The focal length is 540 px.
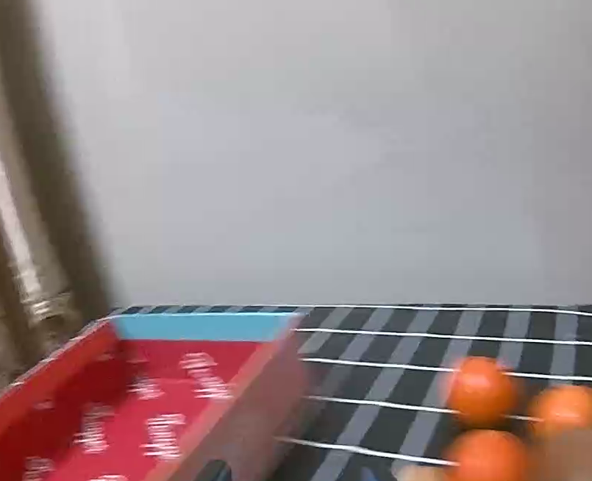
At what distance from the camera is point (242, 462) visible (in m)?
0.276

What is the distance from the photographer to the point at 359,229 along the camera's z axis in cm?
51.8

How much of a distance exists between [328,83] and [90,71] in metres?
0.304

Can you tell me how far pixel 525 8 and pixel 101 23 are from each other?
17.69 inches

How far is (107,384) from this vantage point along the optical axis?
404 millimetres

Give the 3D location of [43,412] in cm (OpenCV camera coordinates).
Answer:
(-18.2, 11.6, 34.6)

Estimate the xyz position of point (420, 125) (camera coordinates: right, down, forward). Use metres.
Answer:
(0.106, -0.102, 0.459)

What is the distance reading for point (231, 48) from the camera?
0.516m

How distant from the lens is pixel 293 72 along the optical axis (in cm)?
49.7

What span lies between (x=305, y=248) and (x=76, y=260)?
0.352 metres

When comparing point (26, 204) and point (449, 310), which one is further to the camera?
point (26, 204)

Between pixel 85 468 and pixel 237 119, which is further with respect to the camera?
pixel 237 119

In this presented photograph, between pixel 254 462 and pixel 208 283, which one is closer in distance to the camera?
pixel 254 462

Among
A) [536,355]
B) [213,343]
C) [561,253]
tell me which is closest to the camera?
[536,355]

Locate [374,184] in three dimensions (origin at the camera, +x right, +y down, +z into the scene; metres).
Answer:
(0.071, -0.052, 0.497)

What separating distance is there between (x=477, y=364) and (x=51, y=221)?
61.1cm

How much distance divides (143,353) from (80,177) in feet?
1.120

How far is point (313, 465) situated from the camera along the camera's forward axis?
0.961 feet

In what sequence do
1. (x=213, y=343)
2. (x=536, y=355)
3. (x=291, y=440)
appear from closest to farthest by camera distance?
(x=291, y=440) → (x=536, y=355) → (x=213, y=343)

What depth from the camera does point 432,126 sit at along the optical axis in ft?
1.494

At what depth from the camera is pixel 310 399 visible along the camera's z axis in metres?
0.360

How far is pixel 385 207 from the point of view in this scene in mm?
498

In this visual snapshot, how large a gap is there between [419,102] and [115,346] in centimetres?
32.5
